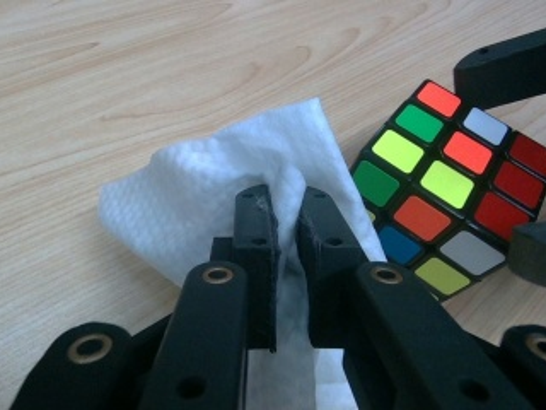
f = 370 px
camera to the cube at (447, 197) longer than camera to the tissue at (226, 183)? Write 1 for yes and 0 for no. 1
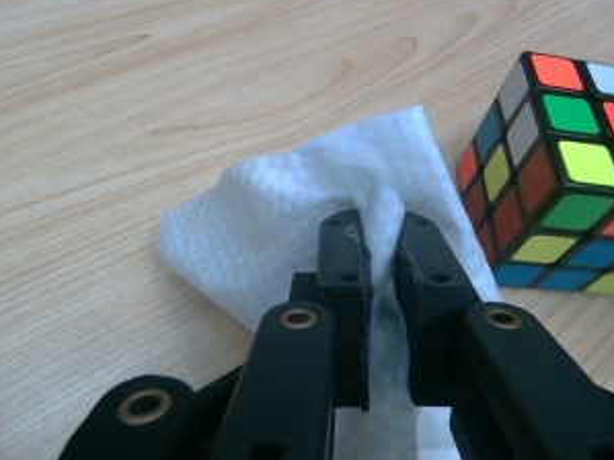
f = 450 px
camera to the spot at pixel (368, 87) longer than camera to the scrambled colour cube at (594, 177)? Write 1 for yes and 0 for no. 1
